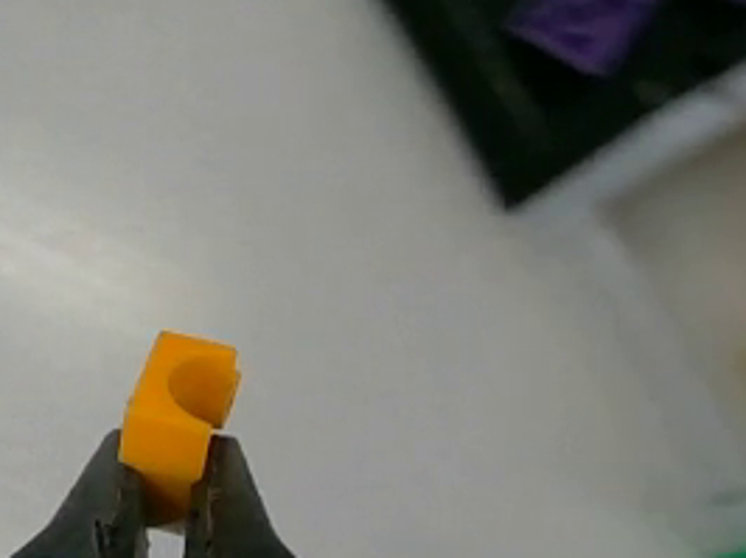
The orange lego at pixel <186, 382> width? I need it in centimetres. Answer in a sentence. The span of the orange lego at pixel <186, 382> from edge to edge is 1.1 centimeters.
